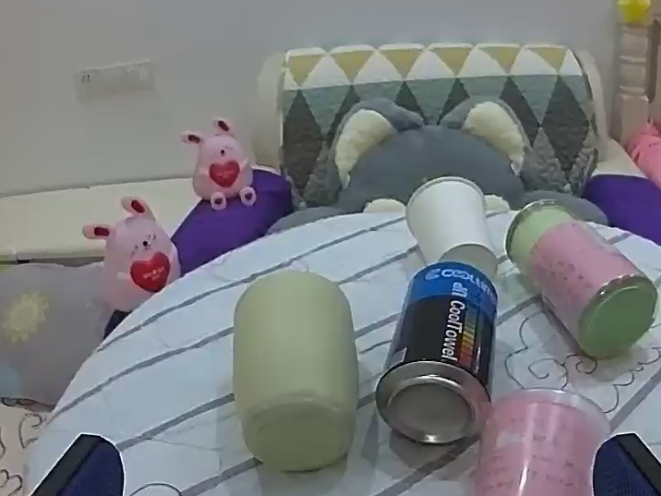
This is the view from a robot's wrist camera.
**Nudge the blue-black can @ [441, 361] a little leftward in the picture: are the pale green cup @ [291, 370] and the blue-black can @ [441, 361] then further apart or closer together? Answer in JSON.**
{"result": "closer together"}

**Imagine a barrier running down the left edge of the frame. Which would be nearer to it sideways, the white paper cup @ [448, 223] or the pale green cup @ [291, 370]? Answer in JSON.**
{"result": "the pale green cup"}

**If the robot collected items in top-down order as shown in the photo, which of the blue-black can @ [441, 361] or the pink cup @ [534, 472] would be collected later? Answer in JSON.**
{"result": "the pink cup"}

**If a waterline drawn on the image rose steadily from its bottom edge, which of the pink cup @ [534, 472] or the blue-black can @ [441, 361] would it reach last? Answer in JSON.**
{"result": "the blue-black can"}

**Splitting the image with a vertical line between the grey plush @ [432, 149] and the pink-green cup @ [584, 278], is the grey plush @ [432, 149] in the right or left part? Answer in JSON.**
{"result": "left"}

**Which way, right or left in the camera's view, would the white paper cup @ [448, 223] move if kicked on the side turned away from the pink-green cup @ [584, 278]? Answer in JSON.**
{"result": "right"}

